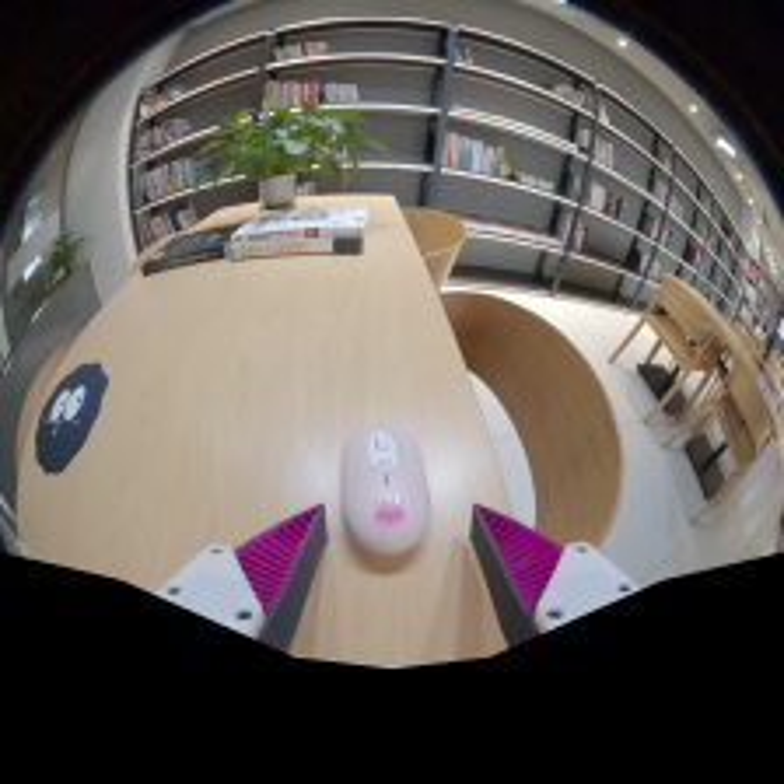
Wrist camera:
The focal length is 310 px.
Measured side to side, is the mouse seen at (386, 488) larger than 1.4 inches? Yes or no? yes
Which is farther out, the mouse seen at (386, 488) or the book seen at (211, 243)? The book, by depth.
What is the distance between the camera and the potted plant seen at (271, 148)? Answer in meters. Somewhere near 0.463 meters.
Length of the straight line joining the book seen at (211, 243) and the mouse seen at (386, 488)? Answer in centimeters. That's roughly 63.4 centimeters.
